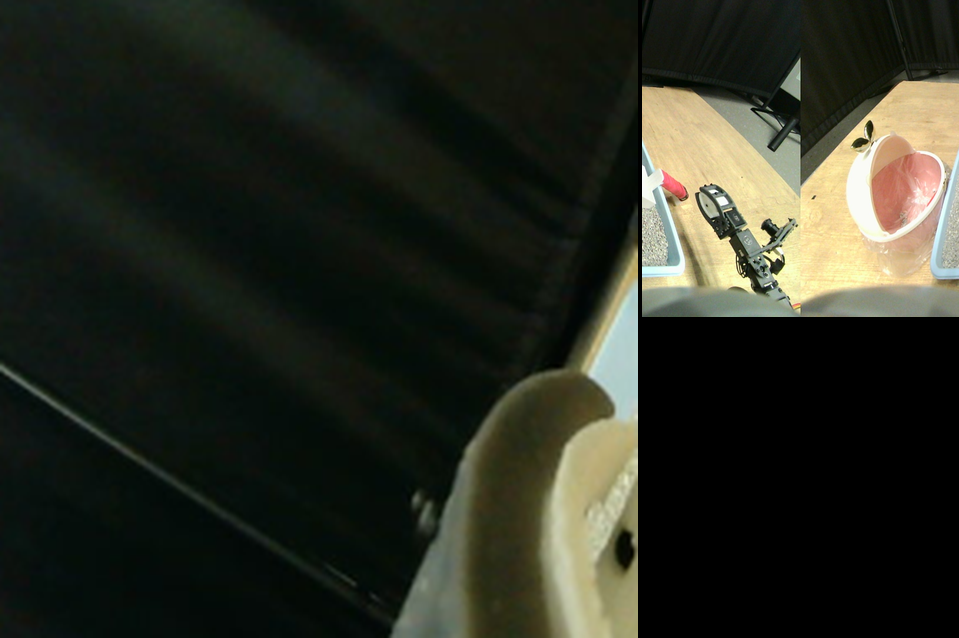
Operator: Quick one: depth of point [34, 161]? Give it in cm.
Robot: 80.9cm.
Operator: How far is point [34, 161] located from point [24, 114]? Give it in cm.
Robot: 3.5cm.
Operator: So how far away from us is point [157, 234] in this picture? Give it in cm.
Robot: 81.0cm.
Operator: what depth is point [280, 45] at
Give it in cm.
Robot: 77.7cm.
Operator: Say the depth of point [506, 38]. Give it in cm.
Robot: 75.3cm.
